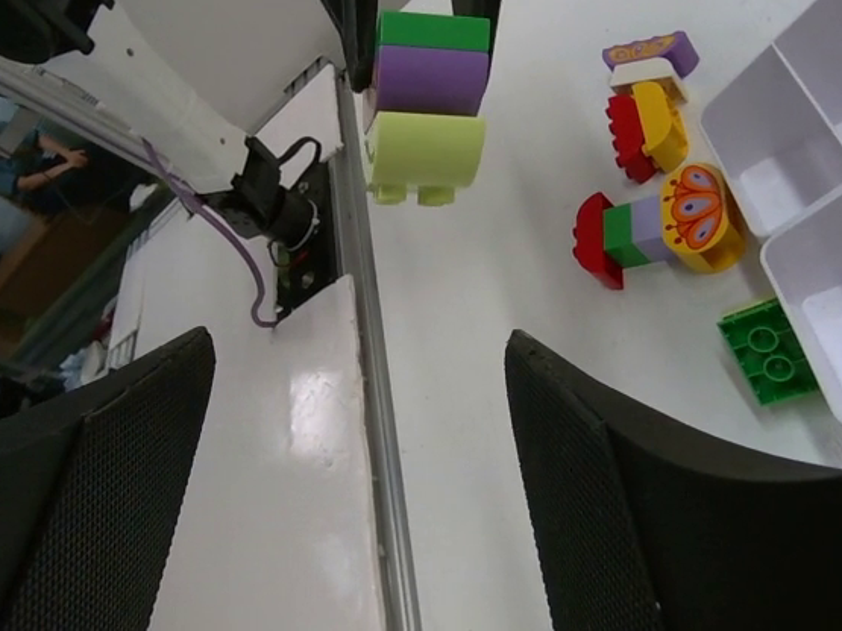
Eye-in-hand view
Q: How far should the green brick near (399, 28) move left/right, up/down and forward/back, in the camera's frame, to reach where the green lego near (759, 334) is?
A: 18.8 cm to the right / 10.0 cm down / 13.5 cm forward
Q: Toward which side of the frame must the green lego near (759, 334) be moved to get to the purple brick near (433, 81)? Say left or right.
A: left
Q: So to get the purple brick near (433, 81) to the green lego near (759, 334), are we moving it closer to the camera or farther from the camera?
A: farther
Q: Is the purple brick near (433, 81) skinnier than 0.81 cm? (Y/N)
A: N
